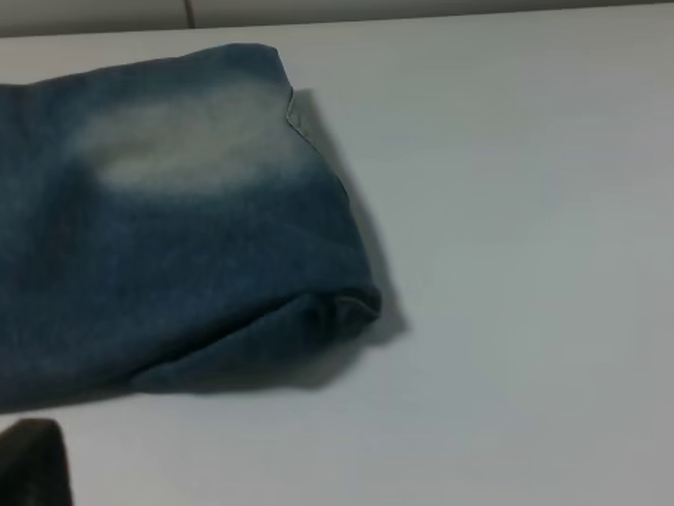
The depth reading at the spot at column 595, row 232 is 53.3 cm.
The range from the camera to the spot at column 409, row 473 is 42.3 cm.
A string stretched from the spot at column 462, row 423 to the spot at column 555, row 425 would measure 4.7 cm.
